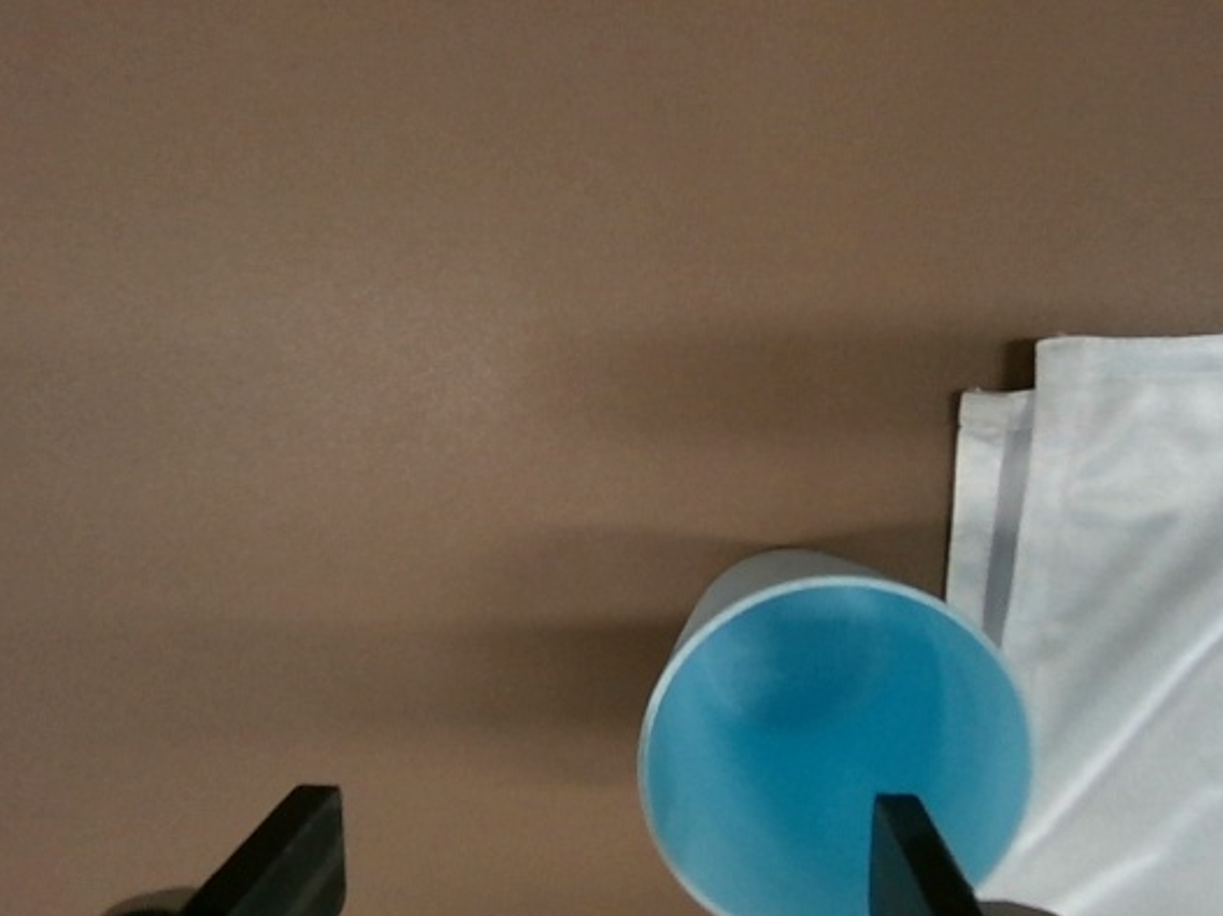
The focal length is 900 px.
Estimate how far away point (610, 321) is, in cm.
24.6
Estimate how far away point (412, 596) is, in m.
0.256
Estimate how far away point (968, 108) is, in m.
0.238
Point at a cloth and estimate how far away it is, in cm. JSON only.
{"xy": [1177, 512], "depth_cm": 24.7}
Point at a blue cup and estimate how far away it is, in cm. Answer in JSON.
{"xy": [826, 687], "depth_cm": 25.6}
